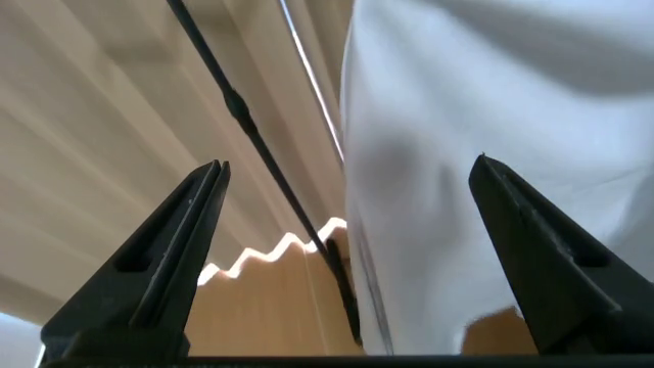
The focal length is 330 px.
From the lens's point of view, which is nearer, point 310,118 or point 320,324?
point 310,118

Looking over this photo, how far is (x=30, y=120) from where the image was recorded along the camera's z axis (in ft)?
2.606

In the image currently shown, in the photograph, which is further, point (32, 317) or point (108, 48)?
point (32, 317)

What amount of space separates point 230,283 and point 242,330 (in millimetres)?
211

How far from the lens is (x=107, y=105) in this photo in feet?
2.743

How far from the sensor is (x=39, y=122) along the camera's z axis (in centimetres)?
80.3

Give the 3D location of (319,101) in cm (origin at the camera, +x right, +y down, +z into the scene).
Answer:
(-1.8, -22.6, 92.3)

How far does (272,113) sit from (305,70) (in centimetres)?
18.5

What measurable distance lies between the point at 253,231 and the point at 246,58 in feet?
2.222

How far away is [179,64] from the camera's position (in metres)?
0.791

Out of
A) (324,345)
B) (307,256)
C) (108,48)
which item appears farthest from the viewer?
(307,256)

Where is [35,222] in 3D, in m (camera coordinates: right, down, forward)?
(-0.887, 0.116, 1.015)

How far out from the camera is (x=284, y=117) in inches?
39.13

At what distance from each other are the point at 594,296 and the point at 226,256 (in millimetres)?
1393

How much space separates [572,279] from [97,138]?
103.8cm

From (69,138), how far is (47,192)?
22.2 centimetres

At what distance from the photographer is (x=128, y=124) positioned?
885 millimetres

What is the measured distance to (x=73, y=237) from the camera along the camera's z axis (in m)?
1.096

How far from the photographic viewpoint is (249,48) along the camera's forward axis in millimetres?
835

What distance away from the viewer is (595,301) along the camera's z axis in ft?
0.313

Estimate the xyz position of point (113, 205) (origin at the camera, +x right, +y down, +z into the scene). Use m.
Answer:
(-0.662, 0.068, 1.043)

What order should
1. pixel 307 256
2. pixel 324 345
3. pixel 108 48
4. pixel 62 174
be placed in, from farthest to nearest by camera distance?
pixel 307 256
pixel 324 345
pixel 62 174
pixel 108 48
